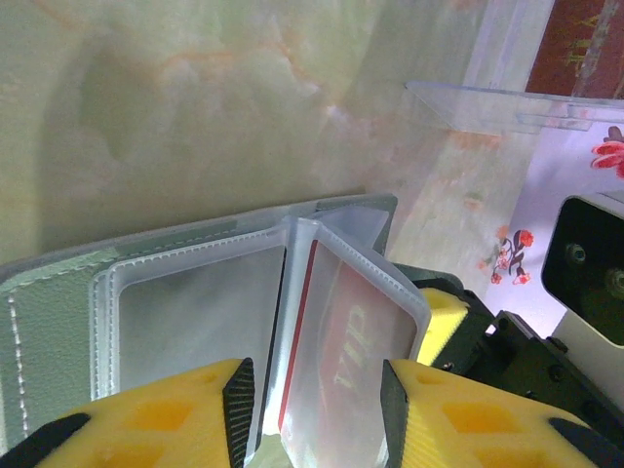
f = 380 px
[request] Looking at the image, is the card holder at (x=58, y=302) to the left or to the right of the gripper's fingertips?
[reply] left
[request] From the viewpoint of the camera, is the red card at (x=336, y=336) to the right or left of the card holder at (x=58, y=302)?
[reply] right
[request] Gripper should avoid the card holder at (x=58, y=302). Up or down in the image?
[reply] down
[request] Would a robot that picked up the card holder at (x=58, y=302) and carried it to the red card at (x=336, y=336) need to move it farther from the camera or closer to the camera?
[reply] farther
